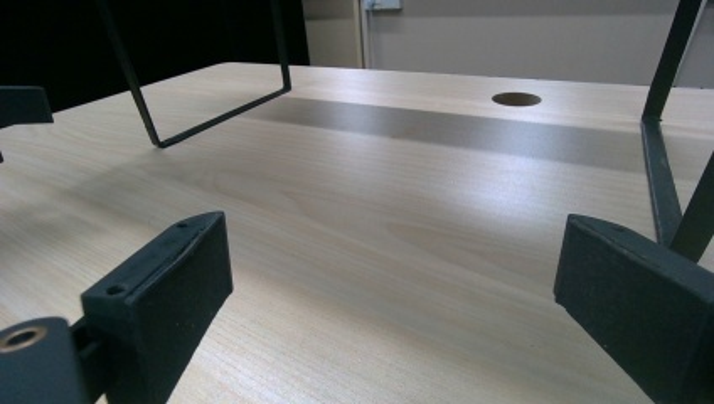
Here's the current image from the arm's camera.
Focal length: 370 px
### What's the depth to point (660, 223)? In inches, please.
7 in

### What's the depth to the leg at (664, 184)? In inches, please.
8 in

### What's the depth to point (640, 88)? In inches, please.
14 in

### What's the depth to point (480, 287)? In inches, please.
6 in

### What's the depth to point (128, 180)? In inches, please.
10 in

